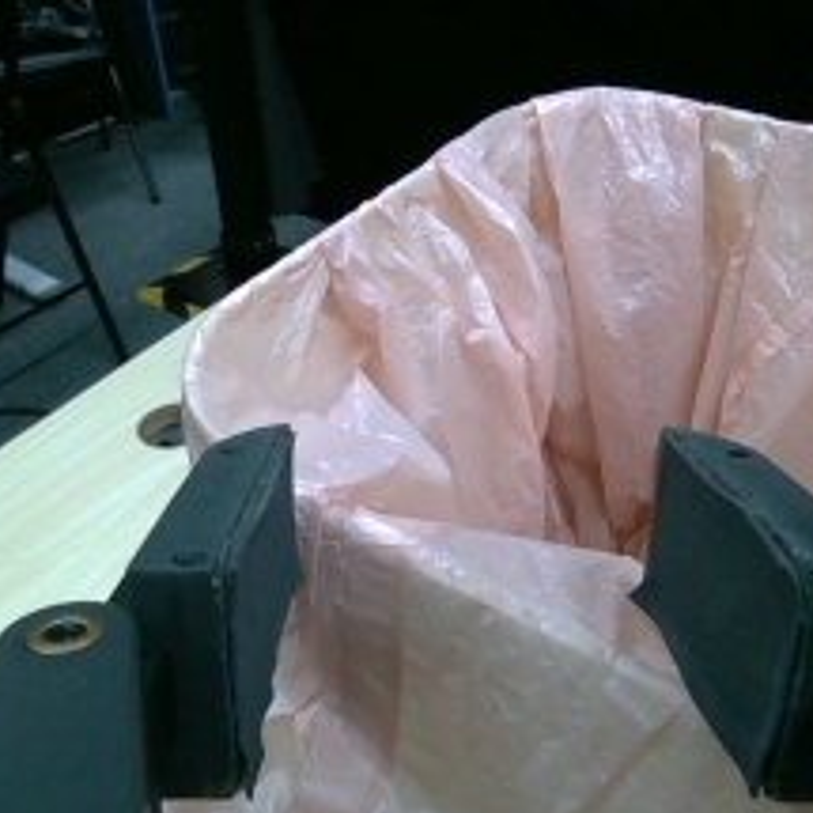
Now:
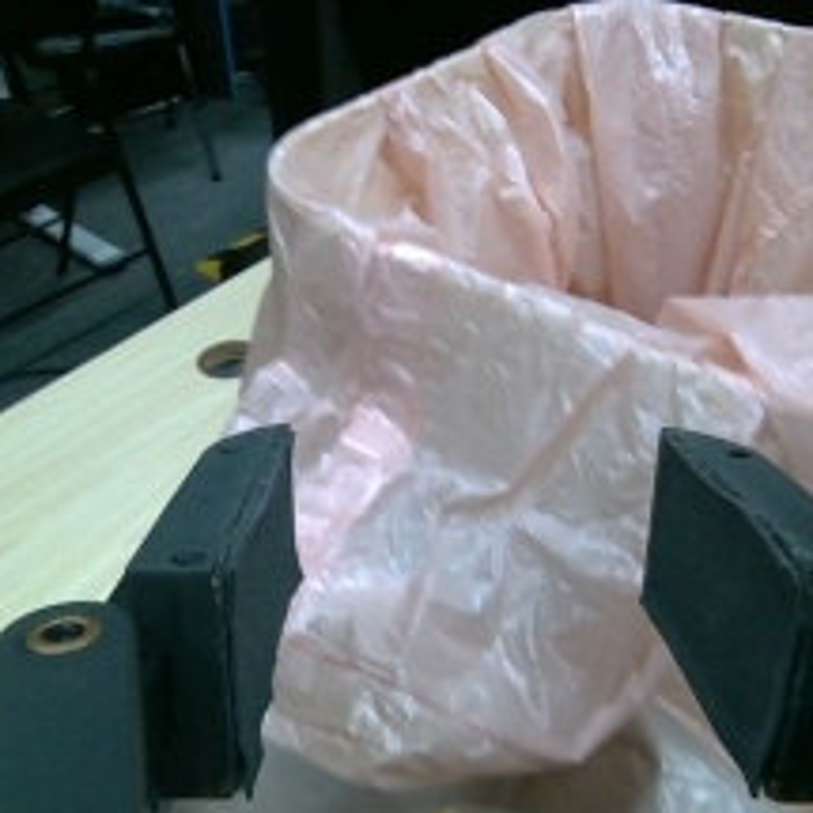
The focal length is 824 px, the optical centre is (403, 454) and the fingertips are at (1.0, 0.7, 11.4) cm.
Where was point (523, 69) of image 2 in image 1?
[484, 185]
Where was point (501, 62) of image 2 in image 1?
[458, 179]
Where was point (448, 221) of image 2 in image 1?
[406, 377]
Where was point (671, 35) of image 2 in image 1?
[646, 129]
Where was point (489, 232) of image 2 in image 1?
[456, 381]
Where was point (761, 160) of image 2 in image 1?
[754, 268]
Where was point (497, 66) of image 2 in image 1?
[454, 183]
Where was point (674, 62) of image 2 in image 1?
[652, 159]
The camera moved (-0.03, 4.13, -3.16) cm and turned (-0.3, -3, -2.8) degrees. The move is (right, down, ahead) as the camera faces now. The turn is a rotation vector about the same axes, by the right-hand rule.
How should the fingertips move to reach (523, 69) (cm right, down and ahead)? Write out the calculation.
In image 1: (484, 185)
Lens distortion: small
Corrected for the turn = (484, 185) rotated by (0.3, 3, 2.8) degrees = (541, 184)
Shift in y = 184 − 69 = 115 px
Pixels from centre = 184 − 454 = -270 px
Depth = (focal length × move down − pixels from centre × move ahead) / shift = (824 × 4.13 − (-270) × (-3.16)) / 115 = (3403.12 − 853.2) / 115 = 2549.92 / 115 = 22.2 cm
Right of the camera = (x − centre x) × depth / focal length = (523 − 403) × 22.2 / 824 = 3.2 cm
Down from the camera = (y − centre y) × depth / focal length = (69 − 454) × 22.2 / 824 = -10.4 cm
From the fingertips = (right, down, depth) − fingertips = (3.2, -10.4, 22.2) − (1.0, 0.7, 11.4) = (2.2, -11.1, 10.8) cm
Between the fingers? no
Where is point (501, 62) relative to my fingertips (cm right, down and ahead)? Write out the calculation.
In image 1: (458, 179)
Lens distortion: small
Corrected for the turn = (458, 179) rotated by (0.3, 3, 2.8) degrees = (515, 177)
Shift in y = 177 − 62 = 115 px
Pixels from centre = 177 − 454 = -277 px
Depth = (focal length × move down − pixels from centre × move ahead) / shift = (824 × 4.13 − (-277) × (-3.16)) / 115 = (3403.12 − 875.32) / 115 = 2527.8 / 115 = 22.0 cm
Right of the camera = (x − centre x) × depth / focal length = (501 − 403) × 22.0 / 824 = 2.6 cm
Down from the camera = (y − centre y) × depth / focal length = (62 − 454) × 22.0 / 824 = -10.5 cm
From the fingertips = (right, down, depth) − fingertips = (2.6, -10.5, 22.0) − (1.0, 0.7, 11.4) = (1.6, -11.2, 10.6) cm
Between the fingers? no
